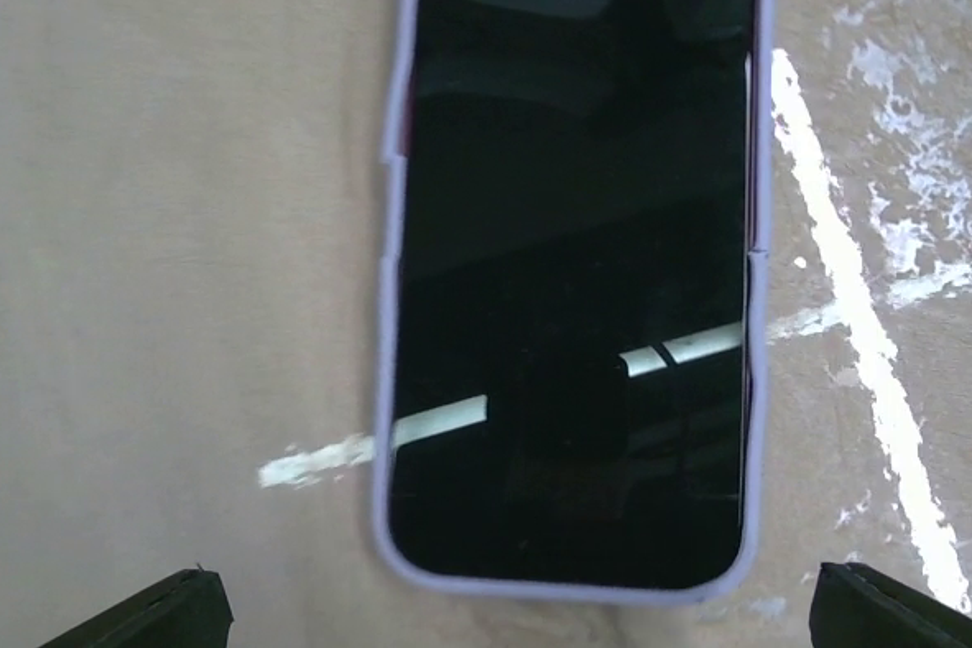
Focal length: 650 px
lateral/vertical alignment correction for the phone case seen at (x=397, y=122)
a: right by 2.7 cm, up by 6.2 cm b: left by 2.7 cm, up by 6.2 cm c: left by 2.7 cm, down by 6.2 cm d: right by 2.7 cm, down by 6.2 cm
b
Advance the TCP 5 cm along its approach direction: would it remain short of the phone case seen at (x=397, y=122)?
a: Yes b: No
a
